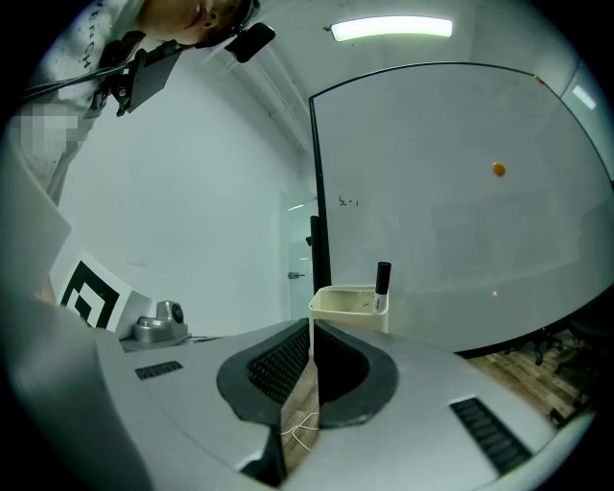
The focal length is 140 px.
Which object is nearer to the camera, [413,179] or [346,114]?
[413,179]

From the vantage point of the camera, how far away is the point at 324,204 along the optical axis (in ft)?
1.221

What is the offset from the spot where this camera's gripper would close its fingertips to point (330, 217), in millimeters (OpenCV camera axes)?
(63, -124, 250)

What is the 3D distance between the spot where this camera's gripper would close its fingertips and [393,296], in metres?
0.233

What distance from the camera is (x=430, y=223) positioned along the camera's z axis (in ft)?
0.793

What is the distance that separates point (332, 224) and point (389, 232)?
134 millimetres

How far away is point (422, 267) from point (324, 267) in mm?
207

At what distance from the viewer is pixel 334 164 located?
1.258ft

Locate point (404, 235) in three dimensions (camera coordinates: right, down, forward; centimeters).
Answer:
(19.7, -2.0, 26.5)

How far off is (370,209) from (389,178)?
9.1cm

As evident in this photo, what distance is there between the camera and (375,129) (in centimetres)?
33.9

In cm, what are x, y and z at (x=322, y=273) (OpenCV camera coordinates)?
(3.4, 6.6, 33.2)

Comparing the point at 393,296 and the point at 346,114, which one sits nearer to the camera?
the point at 393,296

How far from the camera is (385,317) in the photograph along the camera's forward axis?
166 millimetres

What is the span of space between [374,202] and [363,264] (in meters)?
0.143

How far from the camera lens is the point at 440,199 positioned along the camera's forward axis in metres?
0.235

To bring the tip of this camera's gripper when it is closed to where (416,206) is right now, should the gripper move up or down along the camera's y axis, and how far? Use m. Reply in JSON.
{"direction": "up", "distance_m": 0.135}

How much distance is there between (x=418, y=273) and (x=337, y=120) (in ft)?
1.780

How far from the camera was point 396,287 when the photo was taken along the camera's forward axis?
254mm

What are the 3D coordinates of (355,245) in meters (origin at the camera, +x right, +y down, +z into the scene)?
(0.105, -0.001, 0.313)

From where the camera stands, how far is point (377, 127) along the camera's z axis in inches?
13.24

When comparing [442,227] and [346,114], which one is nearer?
[442,227]

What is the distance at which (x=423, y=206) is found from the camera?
0.830ft

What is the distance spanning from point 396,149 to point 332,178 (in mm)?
190
